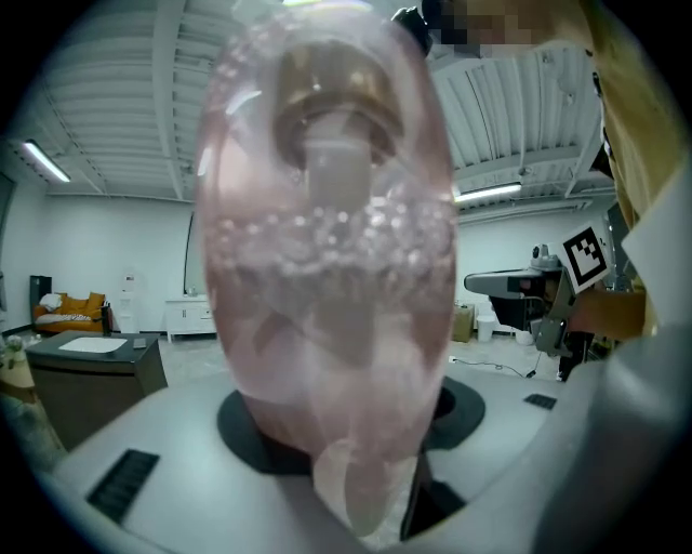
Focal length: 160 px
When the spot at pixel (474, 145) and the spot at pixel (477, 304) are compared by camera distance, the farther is the spot at pixel (477, 304).
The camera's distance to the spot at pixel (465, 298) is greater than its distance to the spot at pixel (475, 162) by 5.0 feet.
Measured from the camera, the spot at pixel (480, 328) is 8.3 feet away.
